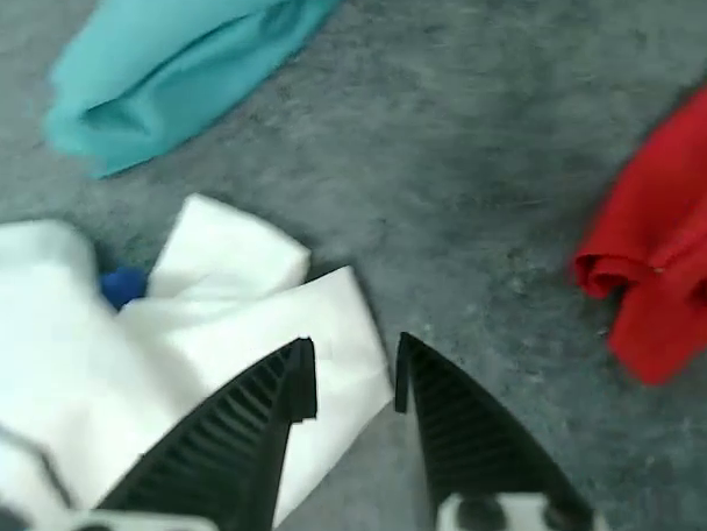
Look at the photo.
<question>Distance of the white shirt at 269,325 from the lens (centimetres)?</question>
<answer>21.6 cm.</answer>
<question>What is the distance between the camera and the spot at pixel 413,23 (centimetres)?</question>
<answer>24.1 cm.</answer>
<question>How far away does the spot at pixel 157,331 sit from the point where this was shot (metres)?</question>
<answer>0.211 m.</answer>
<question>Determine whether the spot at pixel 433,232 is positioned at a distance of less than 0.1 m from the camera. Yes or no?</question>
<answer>No.</answer>
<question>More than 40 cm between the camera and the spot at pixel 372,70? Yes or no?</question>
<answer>No.</answer>
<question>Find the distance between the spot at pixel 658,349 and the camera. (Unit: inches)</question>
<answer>8.3 in.</answer>
